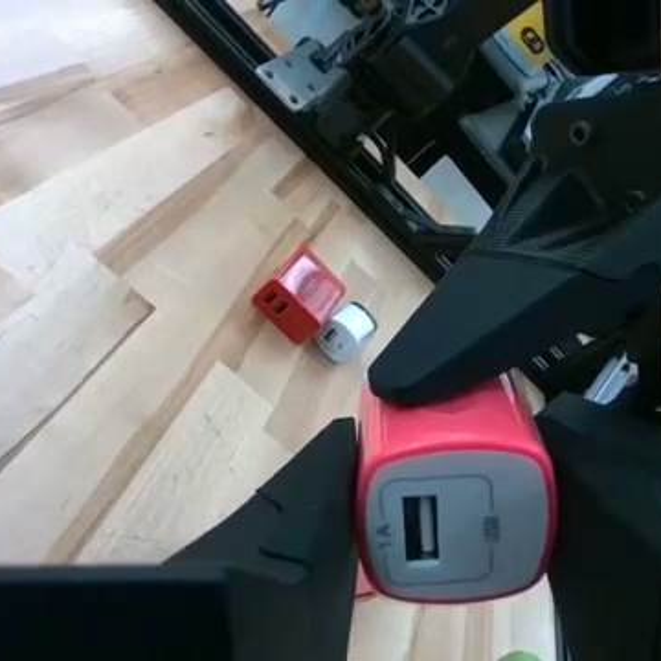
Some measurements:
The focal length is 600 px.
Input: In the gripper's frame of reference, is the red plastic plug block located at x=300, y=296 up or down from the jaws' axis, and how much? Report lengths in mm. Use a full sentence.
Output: The gripper's vertical error to the red plastic plug block located at x=300, y=296, expressed in its own frame, is 53 mm down.
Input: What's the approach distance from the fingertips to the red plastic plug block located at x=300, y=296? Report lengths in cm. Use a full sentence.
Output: Ignoring sideways offset, the red plastic plug block located at x=300, y=296 is ahead of the fingertips along the gripper's axis by 27.9 cm.
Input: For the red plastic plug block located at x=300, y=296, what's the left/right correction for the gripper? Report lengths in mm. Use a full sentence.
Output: I need to move sideways to line up with the red plastic plug block located at x=300, y=296, and the move is 74 mm to the left.
